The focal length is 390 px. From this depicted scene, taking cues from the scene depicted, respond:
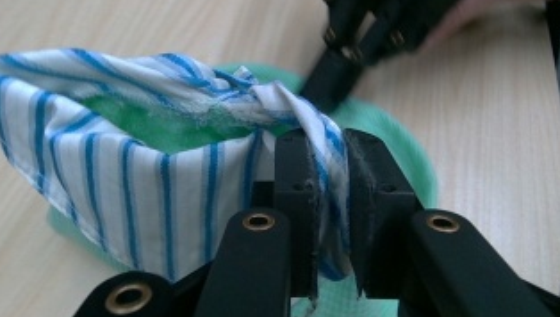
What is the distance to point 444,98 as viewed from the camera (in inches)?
9.63

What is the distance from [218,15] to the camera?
0.940 feet

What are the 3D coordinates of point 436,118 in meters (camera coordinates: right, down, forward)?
(0.098, -0.025, 0.238)

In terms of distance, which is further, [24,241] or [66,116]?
[24,241]

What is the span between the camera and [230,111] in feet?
0.389

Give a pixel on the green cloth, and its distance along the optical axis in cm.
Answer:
[407,157], 22.2 cm

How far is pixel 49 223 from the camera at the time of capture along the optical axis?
0.681ft

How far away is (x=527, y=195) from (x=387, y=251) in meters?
0.178

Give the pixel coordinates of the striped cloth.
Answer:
(136, 182)

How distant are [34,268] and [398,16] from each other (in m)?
0.217

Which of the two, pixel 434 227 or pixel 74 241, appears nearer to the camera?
pixel 434 227

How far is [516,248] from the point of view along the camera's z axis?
19.8 cm

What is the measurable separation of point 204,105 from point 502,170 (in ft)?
0.602

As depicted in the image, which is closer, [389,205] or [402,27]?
[389,205]

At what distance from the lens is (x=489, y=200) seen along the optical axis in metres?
0.211

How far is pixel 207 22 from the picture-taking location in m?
0.283

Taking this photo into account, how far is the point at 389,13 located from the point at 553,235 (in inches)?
5.72

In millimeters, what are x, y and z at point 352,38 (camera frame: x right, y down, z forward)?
(40, -67, 210)

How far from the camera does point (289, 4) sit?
292 mm
